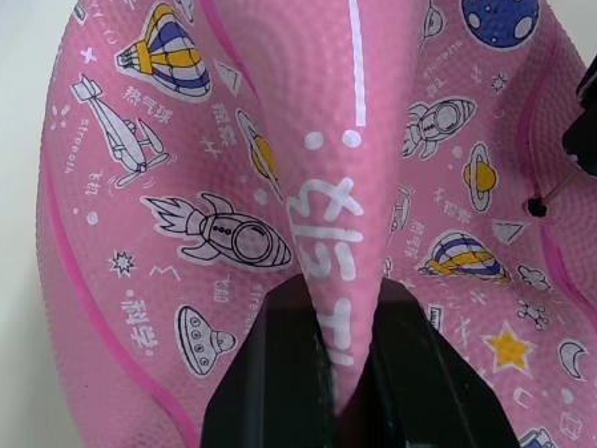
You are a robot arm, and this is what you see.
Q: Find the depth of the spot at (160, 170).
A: 11.8cm.
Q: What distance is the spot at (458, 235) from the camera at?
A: 12.8cm.
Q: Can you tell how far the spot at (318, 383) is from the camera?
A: 5.9cm.
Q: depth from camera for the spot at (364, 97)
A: 6.3cm.
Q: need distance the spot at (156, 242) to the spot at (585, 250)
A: 10.2cm.
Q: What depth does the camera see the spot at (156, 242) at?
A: 11.4cm.
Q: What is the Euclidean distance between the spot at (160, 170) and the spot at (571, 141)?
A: 9.5cm.
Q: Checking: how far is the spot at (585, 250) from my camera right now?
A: 12.8cm.
